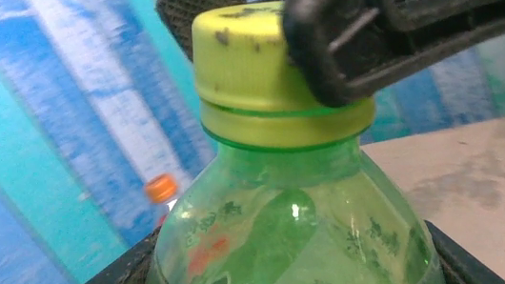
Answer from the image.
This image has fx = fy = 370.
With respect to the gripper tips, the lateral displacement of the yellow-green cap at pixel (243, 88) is 0.8 cm to the left.
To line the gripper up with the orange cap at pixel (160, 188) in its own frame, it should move 13.4 cm to the left and 16.3 cm down.
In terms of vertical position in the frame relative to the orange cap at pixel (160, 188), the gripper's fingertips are further down.
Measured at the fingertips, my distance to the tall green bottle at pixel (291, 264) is 3.2 cm.
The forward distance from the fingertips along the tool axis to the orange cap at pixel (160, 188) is 22.5 cm.
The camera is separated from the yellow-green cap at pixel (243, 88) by 5.8 cm.
